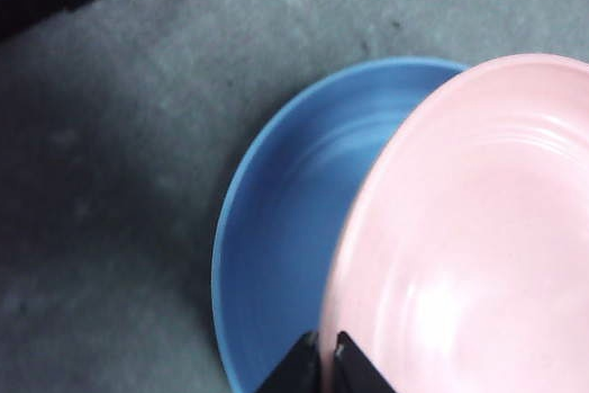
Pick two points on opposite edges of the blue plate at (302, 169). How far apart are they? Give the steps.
Actual size ≈ 13.9 cm
Edge pixels: (219, 349), (384, 60)
Size in pixels = √((384 - 219)² + (349 - 60)²) = 333 px
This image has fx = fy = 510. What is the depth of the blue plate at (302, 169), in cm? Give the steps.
Distance = focal length · actual size / size in pixels = 510 · 13.9 / 333 = 21.3 cm
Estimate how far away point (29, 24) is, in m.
0.217
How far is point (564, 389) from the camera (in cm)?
15.5
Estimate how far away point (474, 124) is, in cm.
14.8
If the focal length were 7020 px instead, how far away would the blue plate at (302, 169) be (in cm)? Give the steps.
Distance = focal length · actual size / size in pixels = 7020 · 13.9 / 333 = 293.0 cm
